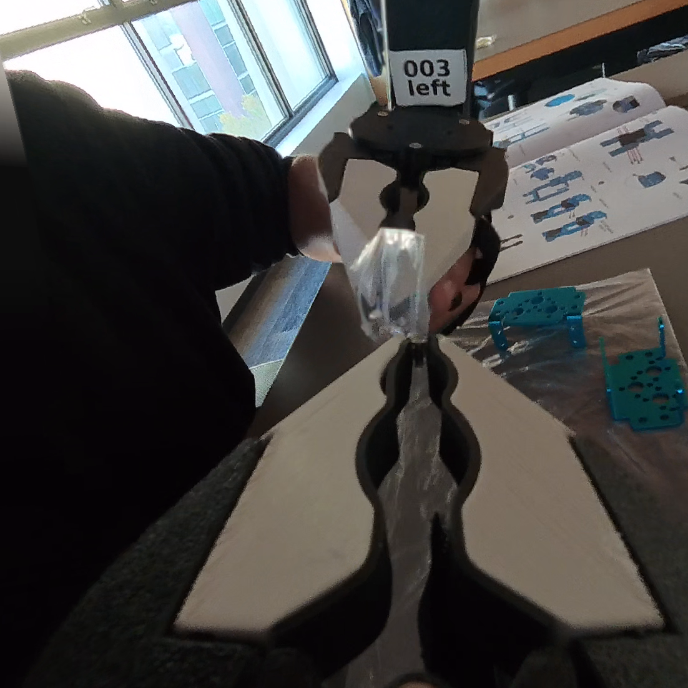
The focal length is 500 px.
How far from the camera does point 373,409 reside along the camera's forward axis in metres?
0.102

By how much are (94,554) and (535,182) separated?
0.475 metres

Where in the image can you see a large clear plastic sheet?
(660,467)

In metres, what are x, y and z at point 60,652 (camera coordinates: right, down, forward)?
(-0.034, 0.038, 0.064)

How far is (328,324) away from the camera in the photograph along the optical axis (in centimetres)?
45.7

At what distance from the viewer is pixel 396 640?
205 mm

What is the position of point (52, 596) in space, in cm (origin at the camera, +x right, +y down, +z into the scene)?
(-15.4, 13.8, 28.8)

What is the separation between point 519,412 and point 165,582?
6.8 cm

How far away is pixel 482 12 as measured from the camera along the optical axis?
151.6 centimetres

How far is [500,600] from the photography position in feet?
0.201

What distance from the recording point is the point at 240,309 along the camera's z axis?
255.7 centimetres

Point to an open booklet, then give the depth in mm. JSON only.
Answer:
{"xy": [635, 175], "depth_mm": 427}

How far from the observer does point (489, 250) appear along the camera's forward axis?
24.9 centimetres

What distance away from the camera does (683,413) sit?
0.223 m
